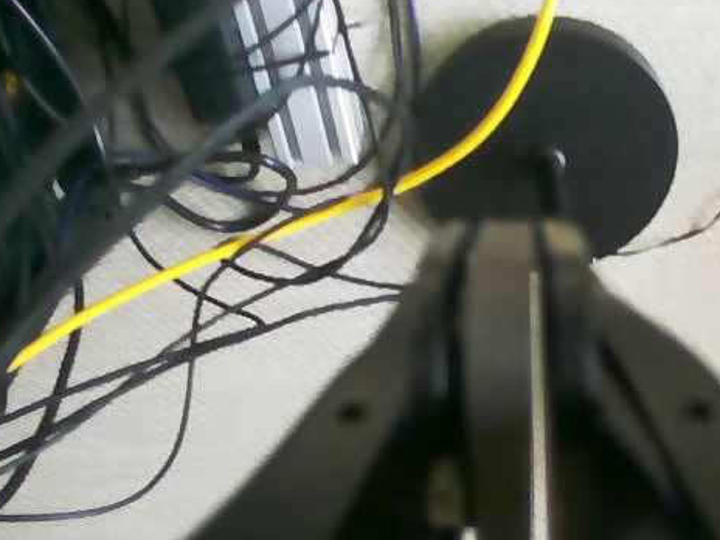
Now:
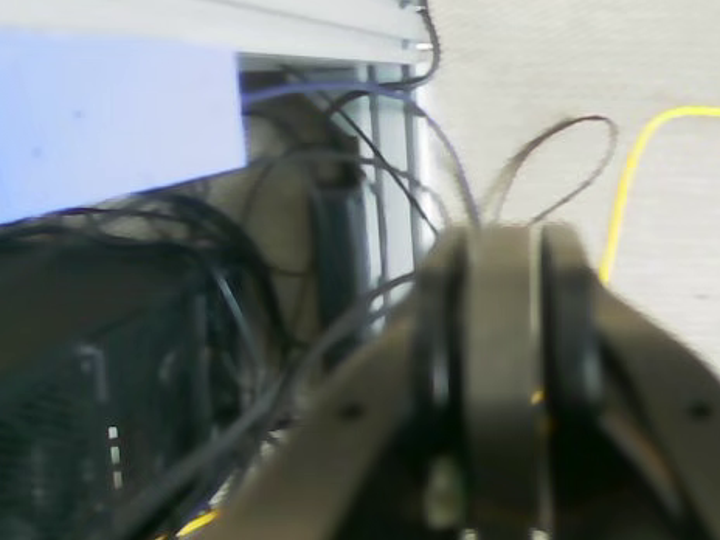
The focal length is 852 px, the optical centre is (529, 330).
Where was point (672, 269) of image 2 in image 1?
out of view
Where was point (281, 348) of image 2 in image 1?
[114, 58]
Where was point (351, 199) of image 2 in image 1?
out of view
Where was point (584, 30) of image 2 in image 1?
out of view
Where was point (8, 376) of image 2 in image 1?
out of view
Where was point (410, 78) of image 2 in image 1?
out of view
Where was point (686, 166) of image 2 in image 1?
out of view
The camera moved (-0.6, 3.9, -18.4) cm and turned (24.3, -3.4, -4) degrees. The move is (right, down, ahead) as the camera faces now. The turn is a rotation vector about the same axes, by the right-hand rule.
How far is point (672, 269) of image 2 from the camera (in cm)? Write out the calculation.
In image 1: out of view, so can't triangulate
Estimated depth ≈ 78.0 cm
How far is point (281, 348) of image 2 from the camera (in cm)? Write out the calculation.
In image 1: (114, 58)
Lens distortion: small
Without the rotation = (114, 58) rotated by (-24.3, 3.4, 4) degrees = (199, 406)
Shift in x = 199 - 281 = -82 px
Pixels from centre = 199 - 529 = -330 px
Depth = (focal length × move right - pixels from centre × move ahead) / shift = (852 × (-0.6) - (-330) × (-18.4)) / (-82) = (-511.2 - 6072) / (-82) = -6583.2 / (-82) = 80.3 cm
